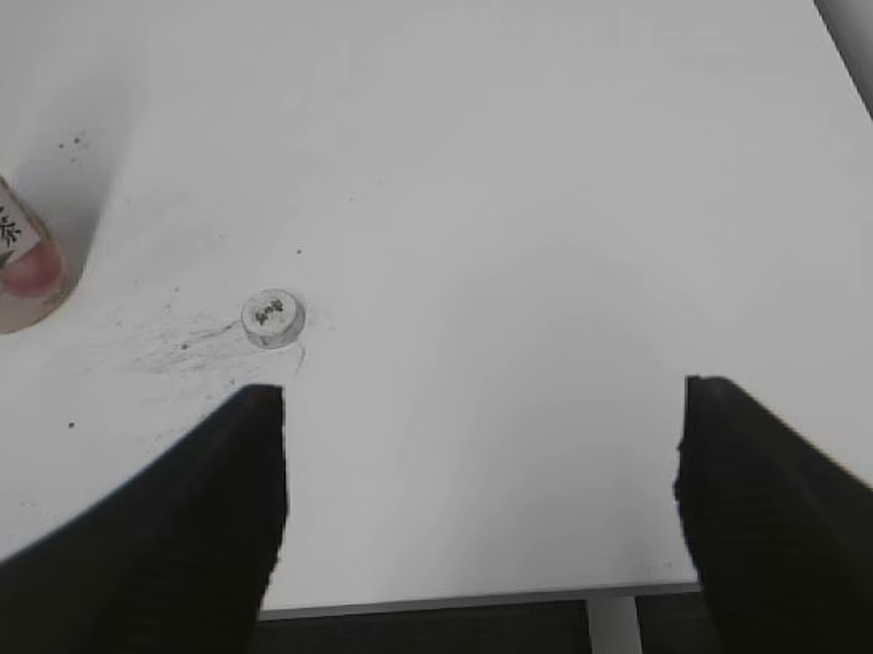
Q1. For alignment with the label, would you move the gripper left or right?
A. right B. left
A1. B

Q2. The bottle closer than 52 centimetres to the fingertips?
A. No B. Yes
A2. B

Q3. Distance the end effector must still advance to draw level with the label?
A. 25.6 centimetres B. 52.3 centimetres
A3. A

